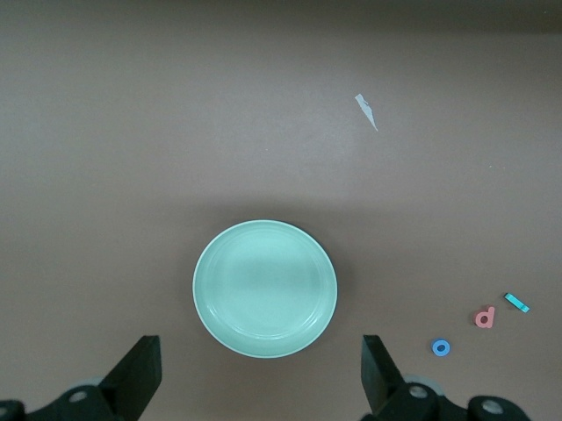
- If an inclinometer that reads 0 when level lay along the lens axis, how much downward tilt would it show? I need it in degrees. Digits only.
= 82
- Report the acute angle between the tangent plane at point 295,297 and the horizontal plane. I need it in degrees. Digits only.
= 2
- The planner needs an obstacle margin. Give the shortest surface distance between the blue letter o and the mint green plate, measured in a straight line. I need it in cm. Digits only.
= 16
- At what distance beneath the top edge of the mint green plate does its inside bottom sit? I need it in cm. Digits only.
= 2
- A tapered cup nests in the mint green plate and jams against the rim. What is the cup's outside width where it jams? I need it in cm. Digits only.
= 19
